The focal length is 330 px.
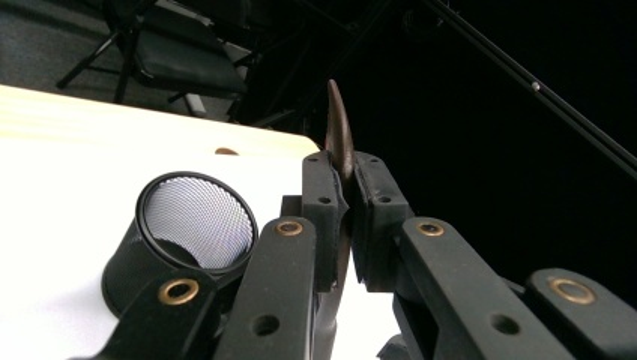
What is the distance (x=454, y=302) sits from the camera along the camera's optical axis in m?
0.054

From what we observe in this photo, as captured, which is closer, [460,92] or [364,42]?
[460,92]

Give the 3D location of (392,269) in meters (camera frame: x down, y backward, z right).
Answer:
(0.024, -0.086, 0.020)

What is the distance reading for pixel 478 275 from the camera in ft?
0.197

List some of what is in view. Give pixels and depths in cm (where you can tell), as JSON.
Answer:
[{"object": "comb", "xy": [340, 135], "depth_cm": 10.5}, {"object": "mesh cup", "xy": [187, 225]}]

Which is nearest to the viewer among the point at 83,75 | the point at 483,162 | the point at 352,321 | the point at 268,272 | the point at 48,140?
the point at 268,272

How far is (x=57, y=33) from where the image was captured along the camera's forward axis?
53.29 inches

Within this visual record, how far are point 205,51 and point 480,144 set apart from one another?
1.002 metres

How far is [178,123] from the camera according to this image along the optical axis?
18.61 inches

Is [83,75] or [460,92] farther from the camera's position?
[83,75]

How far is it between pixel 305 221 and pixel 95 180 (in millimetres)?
315

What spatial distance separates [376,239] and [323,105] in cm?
146.9

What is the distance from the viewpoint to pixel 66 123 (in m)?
0.354

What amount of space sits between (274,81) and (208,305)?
1488 mm

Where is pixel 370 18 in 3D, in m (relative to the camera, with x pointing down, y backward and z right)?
(-0.627, -1.259, 0.201)

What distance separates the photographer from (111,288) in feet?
0.805

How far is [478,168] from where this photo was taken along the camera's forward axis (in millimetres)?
1133

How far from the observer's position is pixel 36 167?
0.935 feet
